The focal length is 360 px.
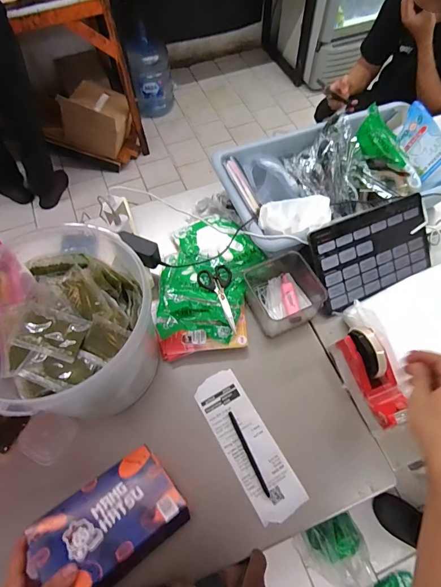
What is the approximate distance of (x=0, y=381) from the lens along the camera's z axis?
1.708 feet

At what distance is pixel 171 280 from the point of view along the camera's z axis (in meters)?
0.711

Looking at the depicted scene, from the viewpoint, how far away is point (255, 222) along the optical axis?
27.19 inches

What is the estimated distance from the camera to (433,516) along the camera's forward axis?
0.354m

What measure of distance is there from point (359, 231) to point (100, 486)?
60.3 centimetres

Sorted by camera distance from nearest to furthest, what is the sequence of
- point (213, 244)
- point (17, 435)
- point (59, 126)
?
point (17, 435) → point (213, 244) → point (59, 126)

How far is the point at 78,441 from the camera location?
595 millimetres

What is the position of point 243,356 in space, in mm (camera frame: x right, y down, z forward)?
(44, 119, 668)

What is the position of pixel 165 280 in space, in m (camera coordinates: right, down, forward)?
(-0.111, -0.027, 0.718)

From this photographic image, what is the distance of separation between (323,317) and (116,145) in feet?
5.823

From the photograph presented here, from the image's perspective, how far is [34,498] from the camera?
1.874 ft

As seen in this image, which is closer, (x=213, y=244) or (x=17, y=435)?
(x=17, y=435)

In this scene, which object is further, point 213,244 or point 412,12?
point 412,12

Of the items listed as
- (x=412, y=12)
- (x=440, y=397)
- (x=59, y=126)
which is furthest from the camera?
(x=59, y=126)

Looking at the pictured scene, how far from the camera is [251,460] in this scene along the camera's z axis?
1.875ft

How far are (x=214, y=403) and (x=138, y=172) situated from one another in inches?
73.09

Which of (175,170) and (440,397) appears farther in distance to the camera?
(175,170)

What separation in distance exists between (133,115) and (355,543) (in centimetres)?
217.0

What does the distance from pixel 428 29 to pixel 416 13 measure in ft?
0.204

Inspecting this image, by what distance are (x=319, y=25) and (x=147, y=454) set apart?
2.641 metres

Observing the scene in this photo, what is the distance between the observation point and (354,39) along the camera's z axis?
2276mm

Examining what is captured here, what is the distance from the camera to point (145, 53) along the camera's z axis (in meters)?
2.065

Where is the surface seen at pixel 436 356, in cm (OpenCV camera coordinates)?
(26.6, 7.8, 44.2)
